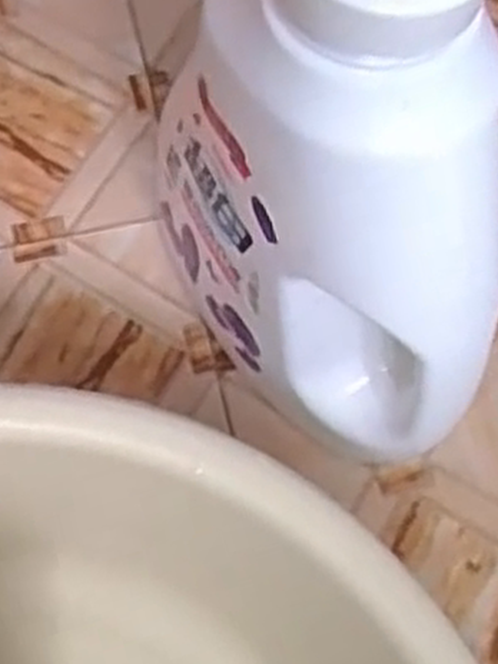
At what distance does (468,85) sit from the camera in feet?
0.95

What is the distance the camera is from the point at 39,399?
35.3cm

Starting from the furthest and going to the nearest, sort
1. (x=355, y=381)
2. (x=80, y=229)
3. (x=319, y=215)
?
(x=80, y=229) > (x=355, y=381) > (x=319, y=215)

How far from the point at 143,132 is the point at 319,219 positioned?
9.24 inches

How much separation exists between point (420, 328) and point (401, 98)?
0.284 feet

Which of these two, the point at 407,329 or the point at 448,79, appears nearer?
the point at 448,79

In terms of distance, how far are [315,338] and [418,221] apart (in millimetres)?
103

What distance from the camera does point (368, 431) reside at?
0.43m

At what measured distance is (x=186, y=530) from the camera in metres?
0.46

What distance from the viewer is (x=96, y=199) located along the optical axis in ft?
1.71

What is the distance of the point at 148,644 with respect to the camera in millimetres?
454

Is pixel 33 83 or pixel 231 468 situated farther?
pixel 33 83

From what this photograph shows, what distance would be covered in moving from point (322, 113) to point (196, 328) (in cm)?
23.0

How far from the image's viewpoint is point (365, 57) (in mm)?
276

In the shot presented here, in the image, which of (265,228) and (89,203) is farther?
(89,203)

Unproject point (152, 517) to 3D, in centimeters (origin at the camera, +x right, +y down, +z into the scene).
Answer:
(-4.3, 8.2, 45.7)

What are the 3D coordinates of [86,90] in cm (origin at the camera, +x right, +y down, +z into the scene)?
(-8.7, -12.9, 54.1)

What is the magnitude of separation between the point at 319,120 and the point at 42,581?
0.26 metres

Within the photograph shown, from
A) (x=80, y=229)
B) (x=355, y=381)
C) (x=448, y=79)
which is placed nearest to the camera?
(x=448, y=79)

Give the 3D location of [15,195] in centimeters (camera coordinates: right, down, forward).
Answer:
(-12.1, -7.1, 52.0)

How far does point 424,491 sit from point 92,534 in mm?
157

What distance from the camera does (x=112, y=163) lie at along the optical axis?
0.53 m

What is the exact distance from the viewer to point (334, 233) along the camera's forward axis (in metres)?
0.33
